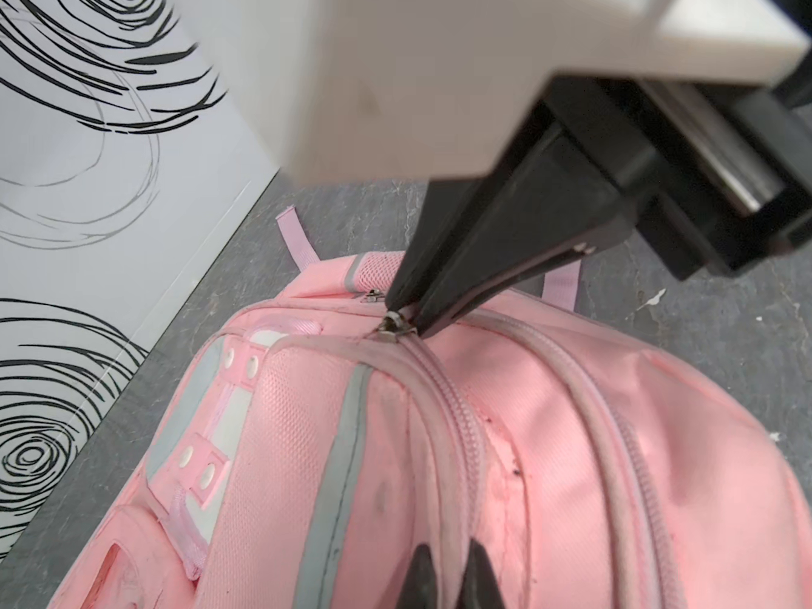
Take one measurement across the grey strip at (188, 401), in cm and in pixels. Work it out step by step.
True span ≈ 9.1 cm
Endpoints: (147, 476), (223, 339)
Span in pixels = √((223 - 147)² + (476 - 339)²) = 157 px
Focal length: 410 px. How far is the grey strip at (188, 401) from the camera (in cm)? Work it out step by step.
Depth = focal length · true span / span in pixels = 410 · 9.1 / 157 = 23.8 cm
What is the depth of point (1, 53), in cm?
38.4
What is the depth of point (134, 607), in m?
0.209
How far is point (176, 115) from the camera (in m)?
0.508
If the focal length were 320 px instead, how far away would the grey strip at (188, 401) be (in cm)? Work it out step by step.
Depth = focal length · true span / span in pixels = 320 · 9.1 / 157 = 18.5 cm
